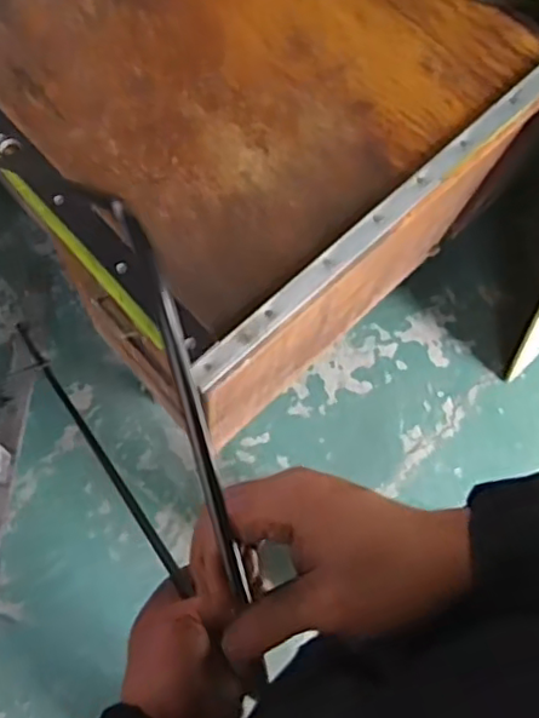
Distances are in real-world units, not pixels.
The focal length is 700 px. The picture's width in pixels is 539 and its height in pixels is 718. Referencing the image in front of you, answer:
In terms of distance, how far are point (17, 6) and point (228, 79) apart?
319 millimetres

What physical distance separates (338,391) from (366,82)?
77.8 cm

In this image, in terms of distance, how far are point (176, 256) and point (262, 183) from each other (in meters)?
0.136

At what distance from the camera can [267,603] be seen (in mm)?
414

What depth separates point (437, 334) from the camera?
5.261 feet

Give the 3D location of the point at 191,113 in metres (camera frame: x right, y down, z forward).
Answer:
(-0.098, -0.313, 0.851)

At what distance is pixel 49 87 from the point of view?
2.772 feet

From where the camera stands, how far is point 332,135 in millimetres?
836

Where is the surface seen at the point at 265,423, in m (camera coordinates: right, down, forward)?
(-0.014, 0.129, 1.501)

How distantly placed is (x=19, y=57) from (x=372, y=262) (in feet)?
2.065

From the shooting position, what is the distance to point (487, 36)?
89.9cm

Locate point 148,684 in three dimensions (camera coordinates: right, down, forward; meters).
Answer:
(-0.082, 0.211, 0.483)

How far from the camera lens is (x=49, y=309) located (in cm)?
154.9

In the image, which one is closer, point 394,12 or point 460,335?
point 394,12

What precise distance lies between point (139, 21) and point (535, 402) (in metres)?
1.123

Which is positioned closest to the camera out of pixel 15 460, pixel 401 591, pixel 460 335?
pixel 401 591

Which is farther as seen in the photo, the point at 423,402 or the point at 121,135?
the point at 423,402

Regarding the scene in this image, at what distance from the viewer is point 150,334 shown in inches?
30.51

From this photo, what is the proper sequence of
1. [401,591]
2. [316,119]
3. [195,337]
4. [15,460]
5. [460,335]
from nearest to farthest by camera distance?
[401,591] → [195,337] → [316,119] → [15,460] → [460,335]

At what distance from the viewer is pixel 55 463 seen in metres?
1.435

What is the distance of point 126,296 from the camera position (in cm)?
76.9

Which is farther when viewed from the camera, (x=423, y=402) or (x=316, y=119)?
(x=423, y=402)

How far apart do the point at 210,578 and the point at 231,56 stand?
2.291 ft
